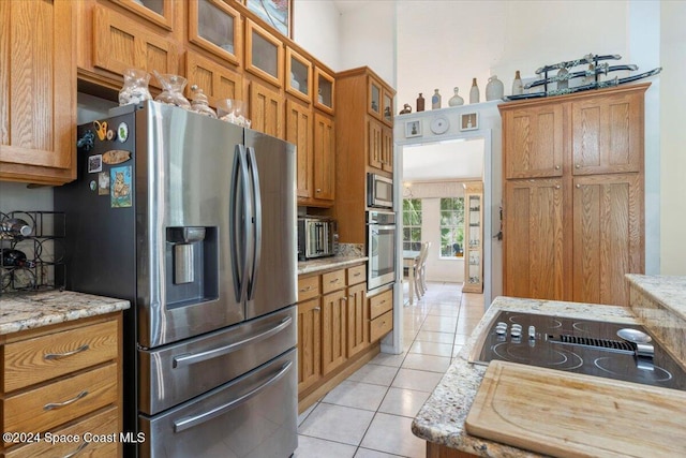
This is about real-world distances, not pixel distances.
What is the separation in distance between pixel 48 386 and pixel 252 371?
31.1 inches

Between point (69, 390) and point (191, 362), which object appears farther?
point (191, 362)

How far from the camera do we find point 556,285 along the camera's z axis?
9.40ft

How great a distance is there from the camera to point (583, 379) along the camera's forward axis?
75 cm

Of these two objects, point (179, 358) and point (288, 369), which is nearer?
point (179, 358)

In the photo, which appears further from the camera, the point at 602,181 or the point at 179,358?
the point at 602,181

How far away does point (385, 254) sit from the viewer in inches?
138

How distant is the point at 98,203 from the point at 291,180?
0.93 metres

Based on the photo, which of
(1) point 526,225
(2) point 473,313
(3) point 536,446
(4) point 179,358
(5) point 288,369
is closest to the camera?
(3) point 536,446

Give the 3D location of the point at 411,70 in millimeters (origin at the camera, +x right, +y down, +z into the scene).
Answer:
(869, -2026, 4559)

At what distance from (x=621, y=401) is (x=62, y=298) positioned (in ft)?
5.71

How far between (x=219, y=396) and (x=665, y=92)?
4.48m

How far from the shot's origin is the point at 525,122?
9.78 ft

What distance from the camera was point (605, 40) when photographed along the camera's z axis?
3156 mm

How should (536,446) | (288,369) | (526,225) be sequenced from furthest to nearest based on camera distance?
(526,225)
(288,369)
(536,446)

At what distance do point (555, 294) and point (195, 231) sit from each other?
2749 millimetres

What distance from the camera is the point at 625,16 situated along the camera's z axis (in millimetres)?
3084

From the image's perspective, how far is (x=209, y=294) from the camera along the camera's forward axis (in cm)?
154

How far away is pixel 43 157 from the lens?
4.42 ft

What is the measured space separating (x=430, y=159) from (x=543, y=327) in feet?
20.6

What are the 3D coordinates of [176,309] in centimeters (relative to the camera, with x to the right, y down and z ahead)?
(-64, 31, 137)

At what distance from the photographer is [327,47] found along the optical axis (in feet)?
12.3

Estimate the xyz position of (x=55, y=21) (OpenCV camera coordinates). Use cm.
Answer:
(-110, -79, 137)
